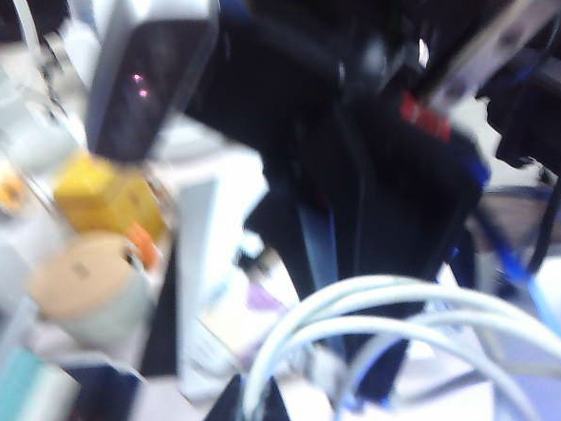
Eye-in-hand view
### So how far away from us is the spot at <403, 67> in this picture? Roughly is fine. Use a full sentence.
The spot at <403, 67> lies at roughly 5 in from the camera.

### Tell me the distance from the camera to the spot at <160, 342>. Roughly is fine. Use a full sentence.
Seen from the camera, the spot at <160, 342> lies at a depth of 17 in.

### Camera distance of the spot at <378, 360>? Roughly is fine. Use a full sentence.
The spot at <378, 360> has a depth from the camera of 5 in.

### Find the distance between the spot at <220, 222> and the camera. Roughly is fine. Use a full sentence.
From the look of it, the spot at <220, 222> is 21 in from the camera.

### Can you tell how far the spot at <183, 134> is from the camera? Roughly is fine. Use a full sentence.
The range from the camera to the spot at <183, 134> is 27 in.

